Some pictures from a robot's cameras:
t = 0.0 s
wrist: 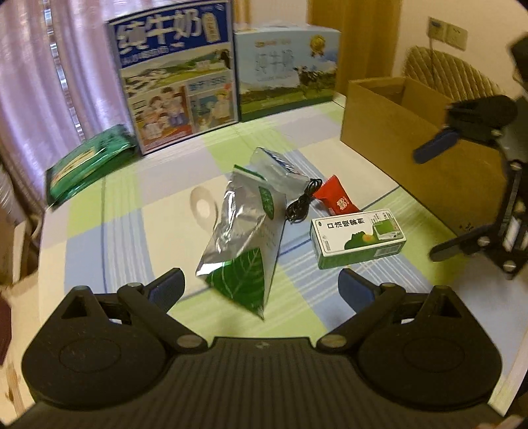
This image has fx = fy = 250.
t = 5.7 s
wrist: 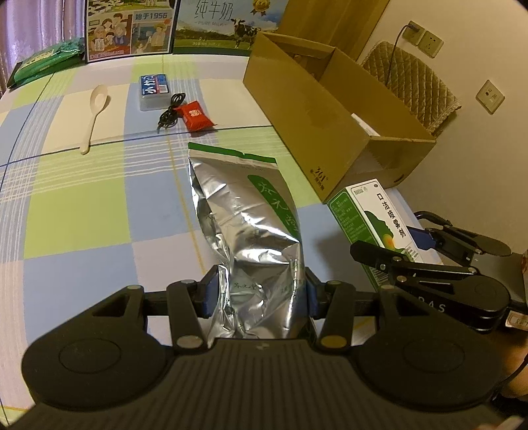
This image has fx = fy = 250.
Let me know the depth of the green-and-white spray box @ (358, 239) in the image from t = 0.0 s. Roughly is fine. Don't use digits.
twenty-seven centimetres
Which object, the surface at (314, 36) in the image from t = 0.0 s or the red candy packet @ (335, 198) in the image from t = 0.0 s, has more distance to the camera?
the surface at (314, 36) in the image from t = 0.0 s
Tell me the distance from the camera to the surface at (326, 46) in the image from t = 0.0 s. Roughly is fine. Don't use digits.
forty-seven centimetres
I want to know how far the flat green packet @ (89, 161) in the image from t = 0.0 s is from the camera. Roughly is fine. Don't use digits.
thirty-seven centimetres
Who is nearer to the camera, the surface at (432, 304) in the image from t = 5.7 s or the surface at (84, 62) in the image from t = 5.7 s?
the surface at (432, 304) in the image from t = 5.7 s
